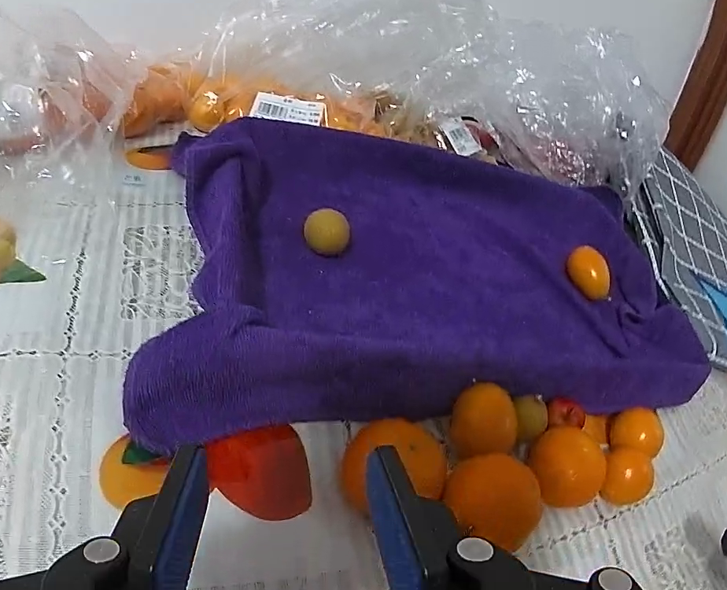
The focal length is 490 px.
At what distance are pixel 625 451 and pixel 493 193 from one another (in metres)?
0.240

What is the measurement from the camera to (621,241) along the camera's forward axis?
1.255ft

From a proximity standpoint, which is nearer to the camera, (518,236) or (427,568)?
(427,568)

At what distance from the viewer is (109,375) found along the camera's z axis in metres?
0.186

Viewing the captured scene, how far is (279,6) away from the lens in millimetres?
368

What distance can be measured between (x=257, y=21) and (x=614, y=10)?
469 mm

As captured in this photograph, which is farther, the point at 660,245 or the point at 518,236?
the point at 660,245

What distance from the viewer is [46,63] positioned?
24.9cm

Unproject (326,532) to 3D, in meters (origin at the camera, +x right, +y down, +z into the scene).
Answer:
(-0.012, 0.090, 0.168)

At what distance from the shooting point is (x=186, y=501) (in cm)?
8.7

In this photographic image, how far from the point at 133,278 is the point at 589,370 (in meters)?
0.245

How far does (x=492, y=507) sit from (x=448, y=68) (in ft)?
1.299

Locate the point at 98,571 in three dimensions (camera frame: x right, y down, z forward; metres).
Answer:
(-0.042, 0.045, 0.060)

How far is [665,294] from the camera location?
0.335 metres

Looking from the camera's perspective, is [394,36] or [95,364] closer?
[95,364]

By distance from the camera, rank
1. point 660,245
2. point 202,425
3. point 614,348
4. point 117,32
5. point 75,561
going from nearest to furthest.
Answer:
point 75,561 < point 202,425 < point 614,348 < point 117,32 < point 660,245

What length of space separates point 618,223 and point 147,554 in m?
0.470

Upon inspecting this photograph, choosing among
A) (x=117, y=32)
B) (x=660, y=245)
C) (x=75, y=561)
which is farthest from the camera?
(x=660, y=245)

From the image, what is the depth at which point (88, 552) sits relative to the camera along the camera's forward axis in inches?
2.51

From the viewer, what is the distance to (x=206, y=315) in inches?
7.05

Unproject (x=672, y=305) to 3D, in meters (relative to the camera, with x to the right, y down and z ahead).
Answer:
(0.246, 0.003, 0.327)

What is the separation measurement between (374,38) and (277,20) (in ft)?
0.301

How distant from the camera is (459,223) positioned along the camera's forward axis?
0.360m
